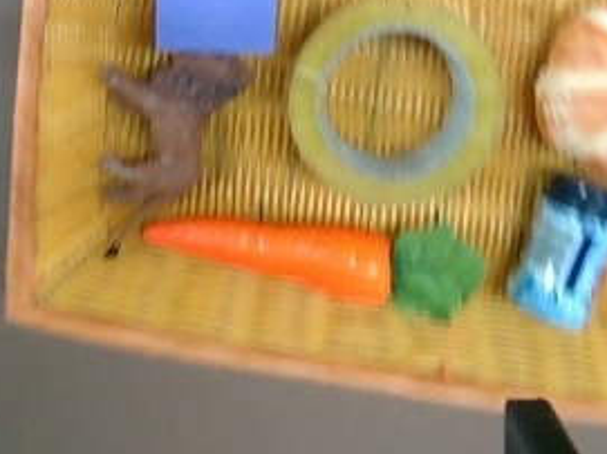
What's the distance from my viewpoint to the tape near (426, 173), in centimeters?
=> The depth is 47.5 cm.
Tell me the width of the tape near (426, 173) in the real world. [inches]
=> It's about 4.5 in across.
